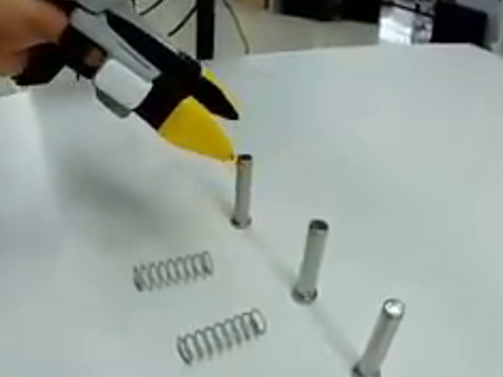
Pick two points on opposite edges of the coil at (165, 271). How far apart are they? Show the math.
True span ≈ 5.6 cm
Opposite edges: (133, 279), (212, 262)
Apparent span = √((212 - 133)² + (279 - 262)²) = 81 px
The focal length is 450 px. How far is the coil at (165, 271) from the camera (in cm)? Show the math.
Distance = focal length × true span / apparent span = 450 × 5.6 / 81 = 31.1 cm
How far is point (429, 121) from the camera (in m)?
0.55
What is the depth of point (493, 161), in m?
0.47
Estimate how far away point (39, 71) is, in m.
0.30
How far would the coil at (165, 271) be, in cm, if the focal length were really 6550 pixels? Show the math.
Distance = focal length × true span / apparent span = 6550 × 5.6 / 81 = 452.8 cm
